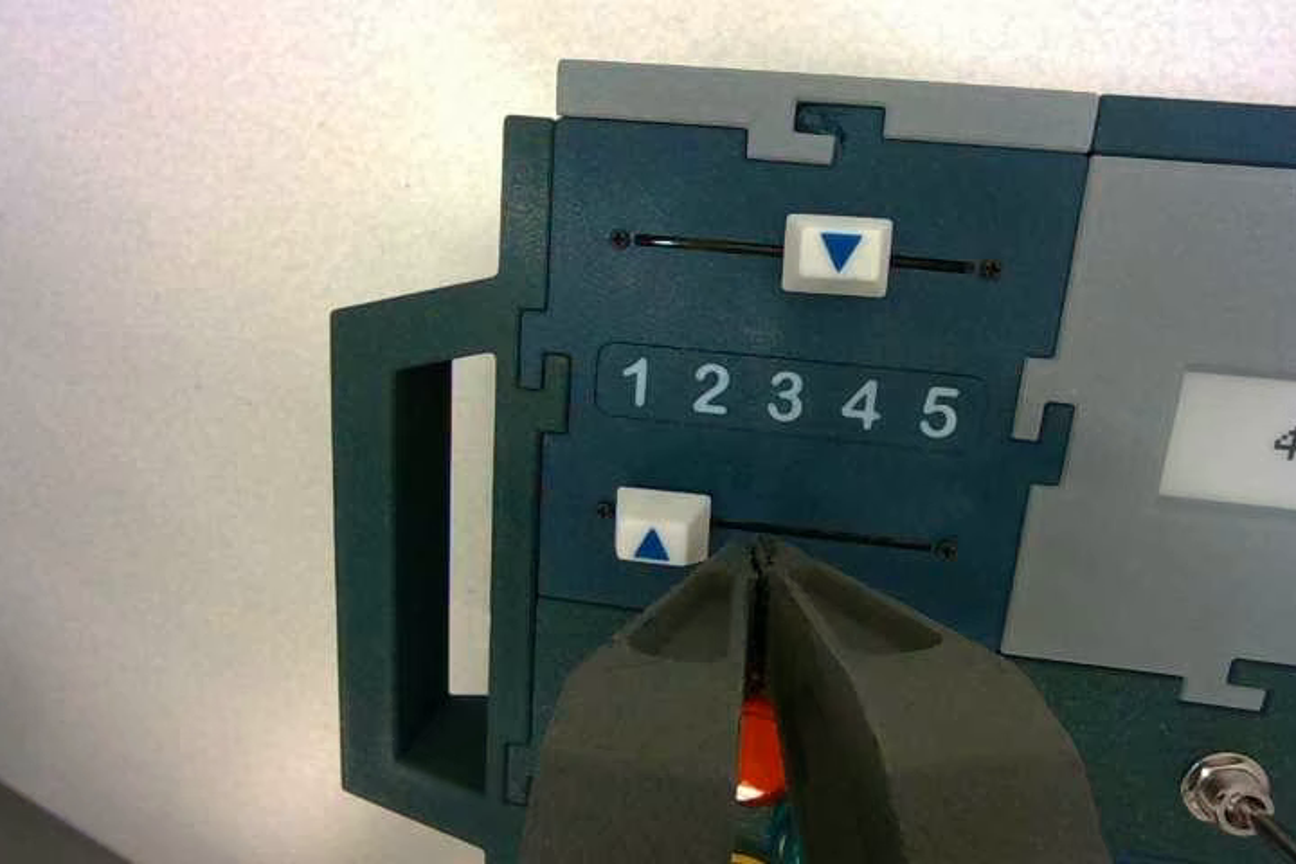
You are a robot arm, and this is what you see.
Estimate the bottom slider's real width, not how big it looks in the image. (in centimetres) Reply in plain English.
Answer:
Roughly 1.9 cm.
What's the z-distance of the bottom slider from the camera, in centimetres? Reply in plain English.
Answer:
Looks like 14.9 cm.
